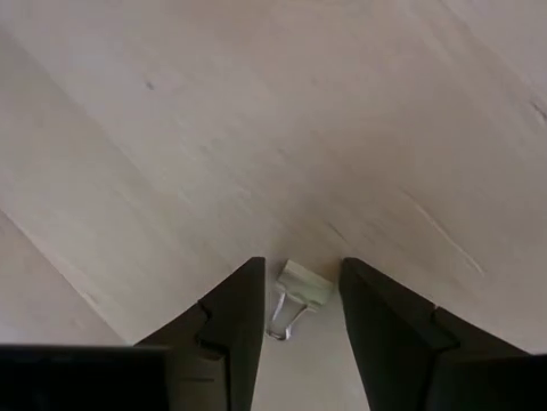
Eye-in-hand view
Report the depth value at the small white clip at column 295, row 293. Round it.
Answer: It's roughly 0.10 m from the lens.
Report the depth value at pixel column 26, row 322. Round it.
Answer: It's roughly 0.11 m from the lens.
Report the depth value at pixel column 296, row 80. Round it.
Answer: It's roughly 0.09 m from the lens.
Report the depth value at pixel column 34, row 236. Round it.
Answer: It's roughly 0.11 m from the lens.
